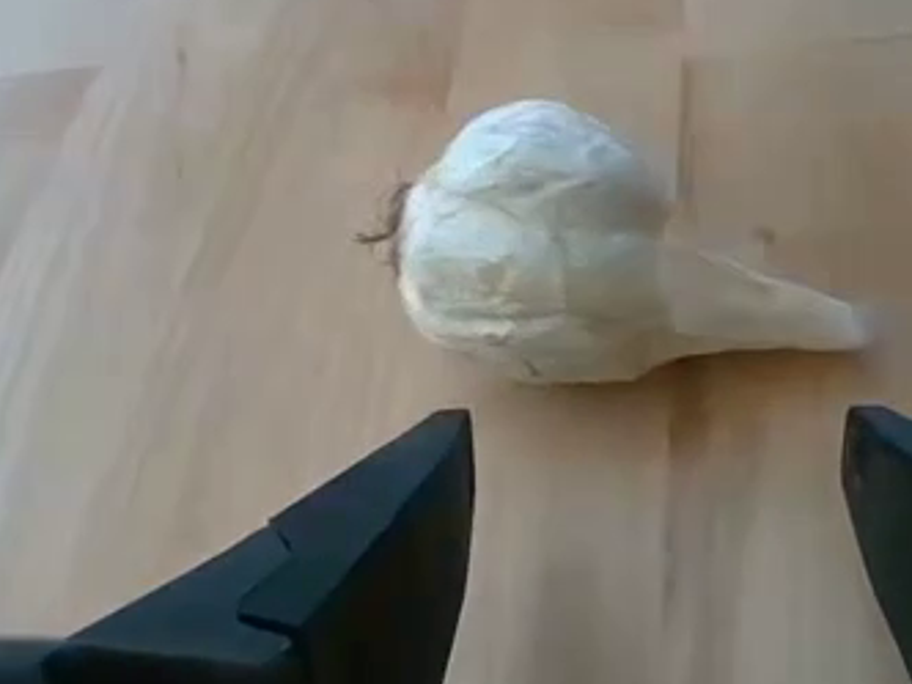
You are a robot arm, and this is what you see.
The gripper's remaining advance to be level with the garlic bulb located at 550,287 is 1.4 cm.
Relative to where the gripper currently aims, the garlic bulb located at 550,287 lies 1.3 cm to the left and 1.8 cm up.
